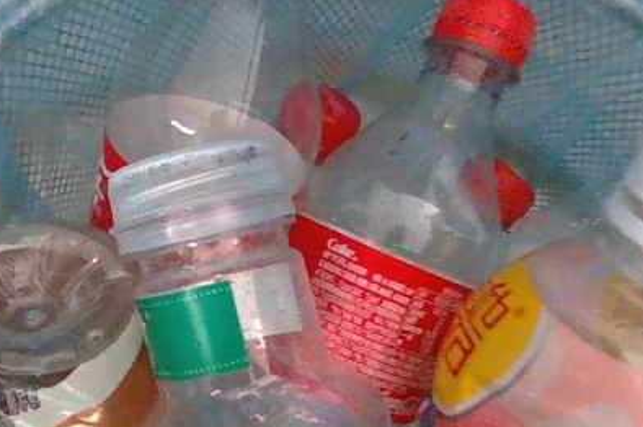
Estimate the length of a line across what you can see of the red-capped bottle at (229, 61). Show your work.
Real size ≈ 5.0 cm
Endpoints: (131, 49), (312, 71)
Size in pixels = sqrt((312 - 131)^2 + (71 - 49)^2) = 182 px
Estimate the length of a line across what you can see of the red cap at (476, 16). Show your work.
Real size ≈ 2.8 cm
Endpoints: (442, 4), (533, 38)
Size in pixels = sqrt((533 - 442)^2 + (38 - 4)^2) = 97 px
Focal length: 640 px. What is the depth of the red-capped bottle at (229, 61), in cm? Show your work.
Depth = focal length * real size / size in pixels = 640 * 5.0 / 182 = 17.6 cm
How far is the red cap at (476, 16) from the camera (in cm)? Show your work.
Depth = focal length * real size / size in pixels = 640 * 2.8 / 97 = 18.5 cm
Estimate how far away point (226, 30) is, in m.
0.163
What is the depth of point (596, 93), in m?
0.217
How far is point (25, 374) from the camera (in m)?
0.144
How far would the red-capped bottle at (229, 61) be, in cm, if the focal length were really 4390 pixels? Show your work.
Depth = focal length * real size / size in pixels = 4390 * 5.0 / 182 = 120.6 cm
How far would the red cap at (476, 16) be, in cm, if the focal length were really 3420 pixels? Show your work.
Depth = focal length * real size / size in pixels = 3420 * 2.8 / 97 = 98.7 cm
